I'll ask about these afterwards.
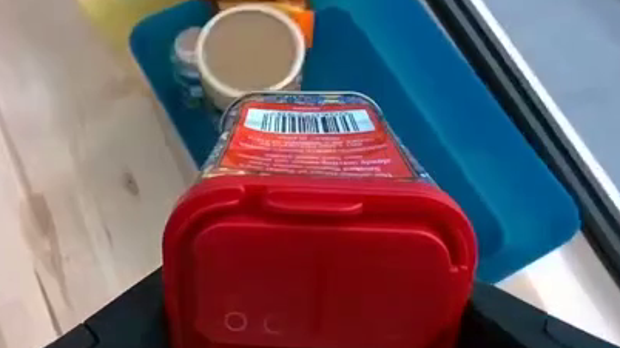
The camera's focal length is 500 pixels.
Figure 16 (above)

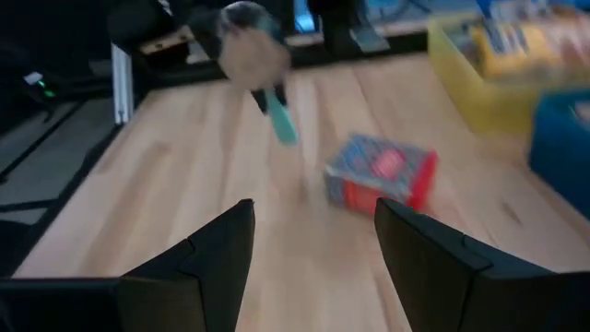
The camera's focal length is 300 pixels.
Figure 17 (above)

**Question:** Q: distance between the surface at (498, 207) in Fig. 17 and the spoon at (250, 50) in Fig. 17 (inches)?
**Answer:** 9.7 inches

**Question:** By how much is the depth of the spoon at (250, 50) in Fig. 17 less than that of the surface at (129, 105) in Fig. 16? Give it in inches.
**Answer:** 6.8 inches

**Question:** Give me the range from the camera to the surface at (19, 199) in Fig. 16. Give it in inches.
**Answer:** 13.5 inches

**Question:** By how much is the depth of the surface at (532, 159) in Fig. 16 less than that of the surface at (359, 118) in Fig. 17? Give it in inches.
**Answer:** 3.0 inches

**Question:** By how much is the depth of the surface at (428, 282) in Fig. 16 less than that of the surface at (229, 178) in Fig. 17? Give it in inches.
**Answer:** 10.4 inches

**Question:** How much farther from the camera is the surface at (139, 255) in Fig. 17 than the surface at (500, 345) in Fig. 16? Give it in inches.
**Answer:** 7.8 inches

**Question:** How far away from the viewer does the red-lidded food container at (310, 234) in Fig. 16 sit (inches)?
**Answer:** 2.8 inches

